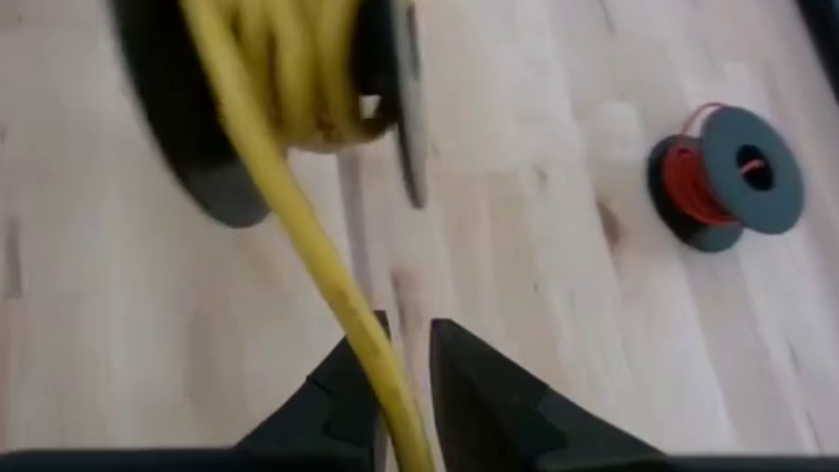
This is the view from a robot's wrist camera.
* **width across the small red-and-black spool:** 0.070 m.
